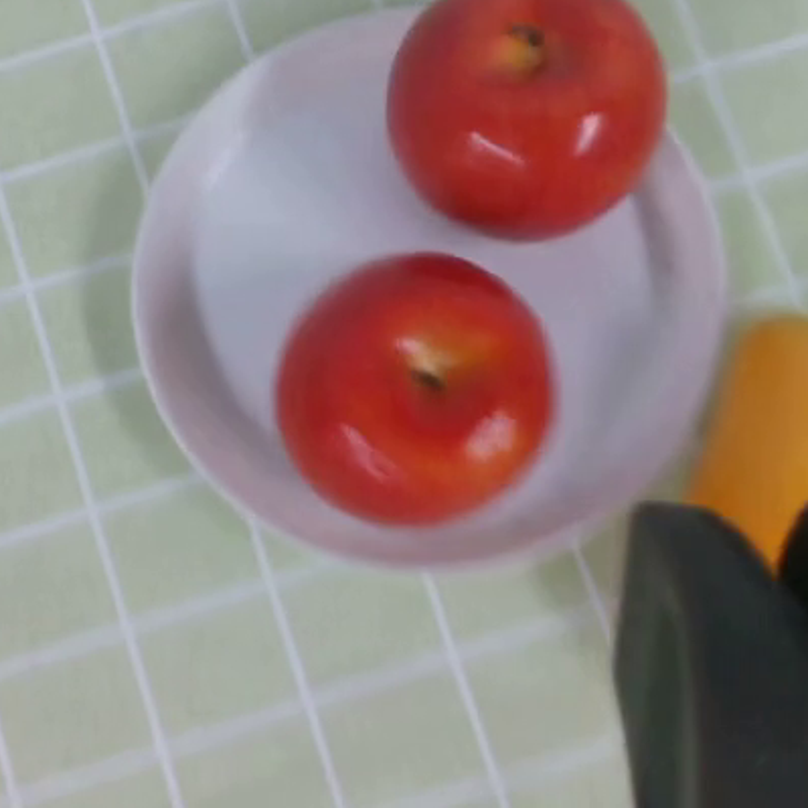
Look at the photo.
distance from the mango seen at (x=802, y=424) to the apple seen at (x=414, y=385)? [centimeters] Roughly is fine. 11 cm
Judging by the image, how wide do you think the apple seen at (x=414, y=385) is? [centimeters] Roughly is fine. 8 cm
